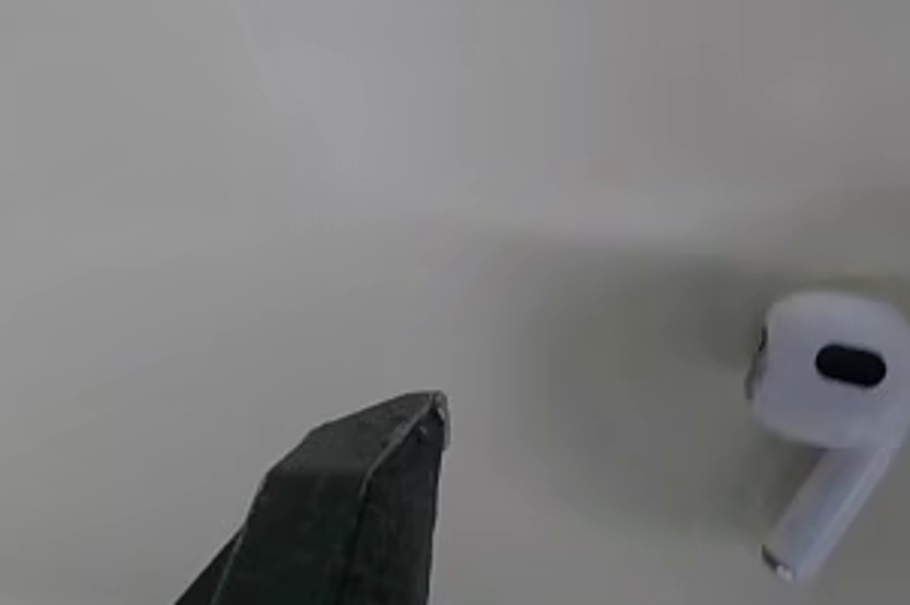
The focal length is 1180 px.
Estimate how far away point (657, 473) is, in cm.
12.1
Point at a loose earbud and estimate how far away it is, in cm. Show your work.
Position in the image: (838, 391)
Edges: (783, 575), (862, 298)
Apparent size = sqrt((862 - 783)**2 + (575 - 298)**2) = 288 px
Physical size ~ 2.8 cm
Depth = focal length * physical size / apparent size = 1180 * 2.8 / 288 = 11.5 cm
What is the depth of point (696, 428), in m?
0.121
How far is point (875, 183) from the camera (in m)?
0.112
